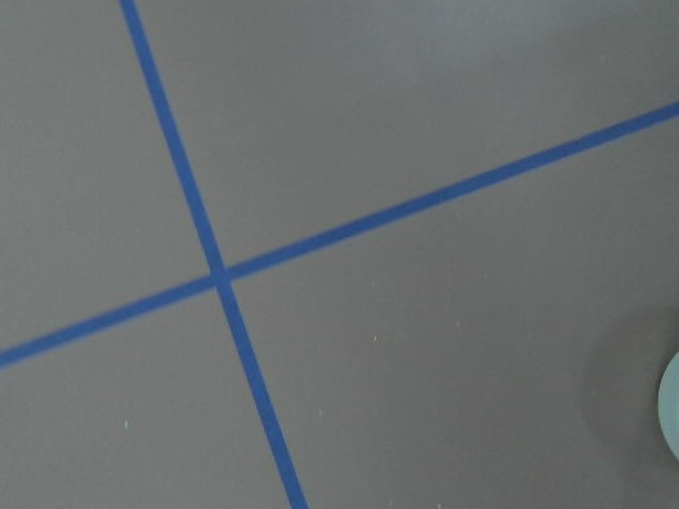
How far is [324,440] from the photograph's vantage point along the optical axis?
408 mm

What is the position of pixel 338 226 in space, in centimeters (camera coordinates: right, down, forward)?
(-0.1, -2.1, 43.3)

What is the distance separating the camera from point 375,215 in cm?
43.6

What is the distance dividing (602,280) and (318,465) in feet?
0.791

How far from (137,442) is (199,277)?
11.7cm

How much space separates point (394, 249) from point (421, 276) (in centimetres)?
2.7

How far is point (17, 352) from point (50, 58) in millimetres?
218

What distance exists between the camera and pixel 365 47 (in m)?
0.460

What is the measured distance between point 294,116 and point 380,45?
89 millimetres

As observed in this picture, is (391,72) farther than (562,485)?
Yes

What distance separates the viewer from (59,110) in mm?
442

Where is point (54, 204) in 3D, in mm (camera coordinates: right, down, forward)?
(-204, -36, 429)

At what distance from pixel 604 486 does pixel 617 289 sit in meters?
0.137

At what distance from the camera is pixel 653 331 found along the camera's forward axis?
0.429 meters

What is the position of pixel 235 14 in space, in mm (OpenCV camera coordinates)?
(-81, -185, 460)

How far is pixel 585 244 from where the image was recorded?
438mm

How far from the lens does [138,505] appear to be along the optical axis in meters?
0.396

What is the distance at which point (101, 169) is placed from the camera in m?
0.435

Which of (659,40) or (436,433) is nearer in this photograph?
(436,433)

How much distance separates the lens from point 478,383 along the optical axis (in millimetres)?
418

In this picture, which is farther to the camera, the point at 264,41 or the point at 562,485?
the point at 264,41
